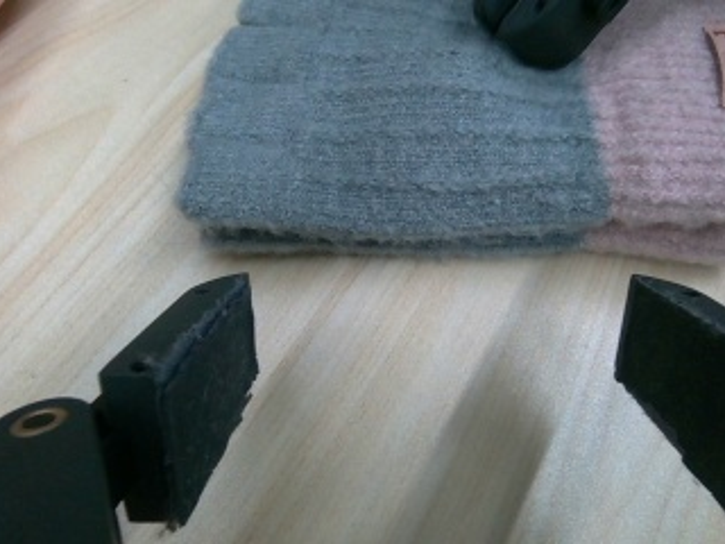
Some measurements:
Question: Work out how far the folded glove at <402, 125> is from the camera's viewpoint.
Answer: 4.9 inches.

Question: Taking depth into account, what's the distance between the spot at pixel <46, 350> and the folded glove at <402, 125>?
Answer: 3.9 inches.

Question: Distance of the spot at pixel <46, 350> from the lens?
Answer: 4.6 inches.

